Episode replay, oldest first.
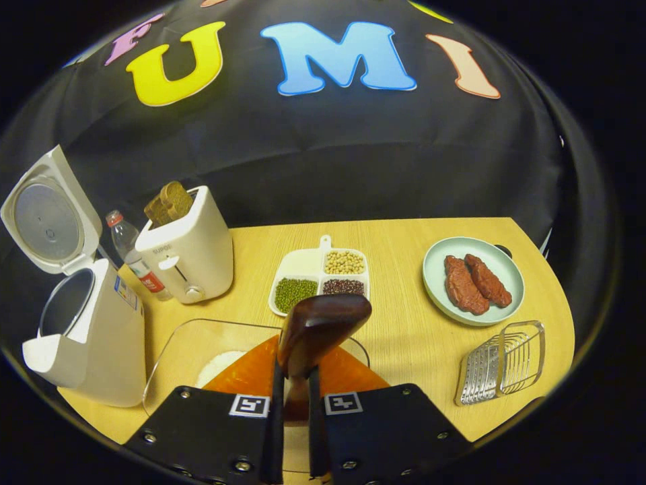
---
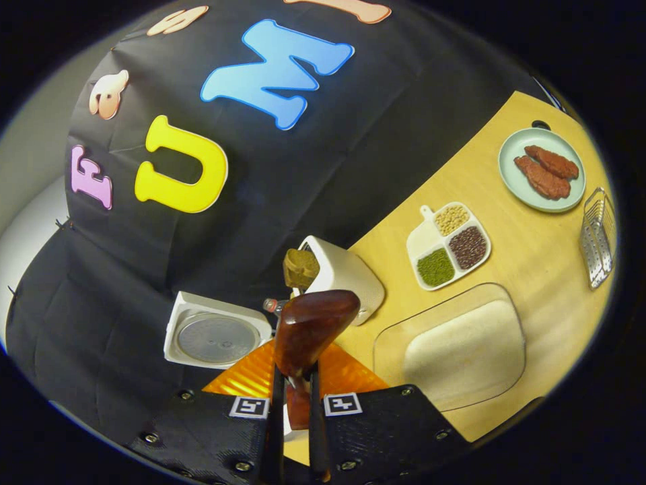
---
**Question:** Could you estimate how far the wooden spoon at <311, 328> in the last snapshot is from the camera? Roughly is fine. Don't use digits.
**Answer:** Eight centimetres.

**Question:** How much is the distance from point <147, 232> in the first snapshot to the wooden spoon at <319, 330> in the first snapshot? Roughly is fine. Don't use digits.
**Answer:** Thirty-three centimetres.

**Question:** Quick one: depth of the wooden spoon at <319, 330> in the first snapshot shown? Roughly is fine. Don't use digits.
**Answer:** Seven centimetres.

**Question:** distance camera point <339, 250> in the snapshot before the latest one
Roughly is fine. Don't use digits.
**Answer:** Forty-one centimetres.

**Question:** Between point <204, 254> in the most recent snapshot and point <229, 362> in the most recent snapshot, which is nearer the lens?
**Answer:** Point <229, 362> in the most recent snapshot.

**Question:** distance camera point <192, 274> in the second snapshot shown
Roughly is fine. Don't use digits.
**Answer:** Seventy-three centimetres.

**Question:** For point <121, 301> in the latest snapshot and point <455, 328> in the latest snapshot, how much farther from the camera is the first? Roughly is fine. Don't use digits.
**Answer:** Thirty-four centimetres.

